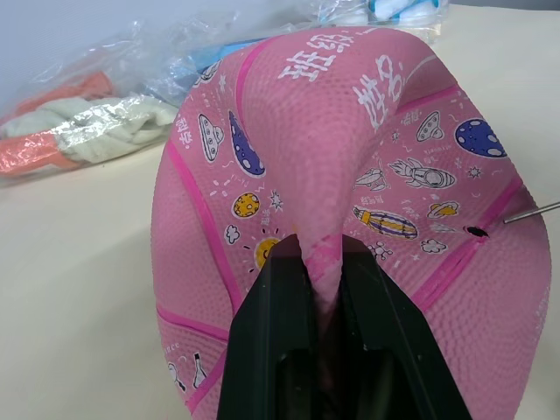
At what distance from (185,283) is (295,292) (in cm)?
7.5

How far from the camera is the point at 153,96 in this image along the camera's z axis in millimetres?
408

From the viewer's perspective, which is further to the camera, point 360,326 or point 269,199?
point 269,199

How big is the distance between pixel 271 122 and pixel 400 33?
0.215 feet

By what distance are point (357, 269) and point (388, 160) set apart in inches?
3.64

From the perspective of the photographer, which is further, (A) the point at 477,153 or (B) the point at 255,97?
(A) the point at 477,153

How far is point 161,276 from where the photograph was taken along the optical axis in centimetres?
13.6

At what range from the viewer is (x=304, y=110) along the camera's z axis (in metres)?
0.082

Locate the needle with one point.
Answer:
(523,216)

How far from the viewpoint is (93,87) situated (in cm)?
46.9

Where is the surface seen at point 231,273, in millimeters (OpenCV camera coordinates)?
(-18, 23, 120)

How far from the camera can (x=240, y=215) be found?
5.10 inches

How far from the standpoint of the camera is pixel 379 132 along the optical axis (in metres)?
0.094

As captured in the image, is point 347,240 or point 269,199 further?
point 269,199

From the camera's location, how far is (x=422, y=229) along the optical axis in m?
0.122

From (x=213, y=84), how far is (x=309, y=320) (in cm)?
10.9

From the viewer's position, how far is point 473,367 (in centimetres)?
9.1

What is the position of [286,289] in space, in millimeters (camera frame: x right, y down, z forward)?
(1, 15, 64)
